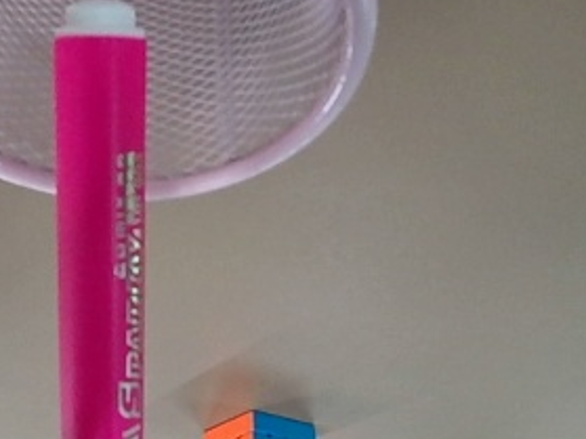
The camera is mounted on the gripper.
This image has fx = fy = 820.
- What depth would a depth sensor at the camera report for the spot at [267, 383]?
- 53.2 cm
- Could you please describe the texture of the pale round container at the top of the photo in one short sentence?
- It has a fine mesh surface with a smooth rim.
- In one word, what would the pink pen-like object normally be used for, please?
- Drawing
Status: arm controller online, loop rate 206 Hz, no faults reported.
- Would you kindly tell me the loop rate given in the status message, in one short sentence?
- The loop rate is 206 Hz.
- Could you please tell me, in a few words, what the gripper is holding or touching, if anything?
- Nothing that can be seen.
